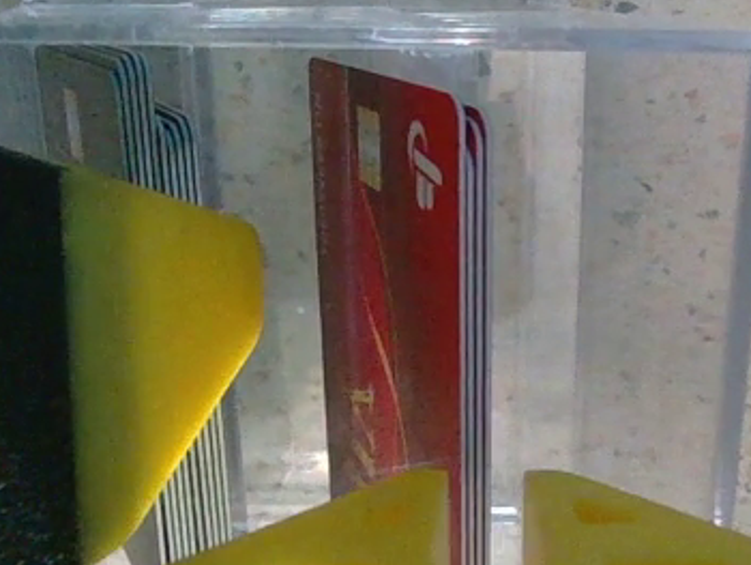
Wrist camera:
### Looking through the wrist camera, do I go up or down to face the red credit card at (387, 134) head-on?
Options: up | down
up

### what's the side-to-side gap from the fingers to the red credit card at (387, 134)
1.3 cm left

### Depth reading at the red credit card at (387, 134)?
Options: 5.3 cm | 11.2 cm
11.2 cm

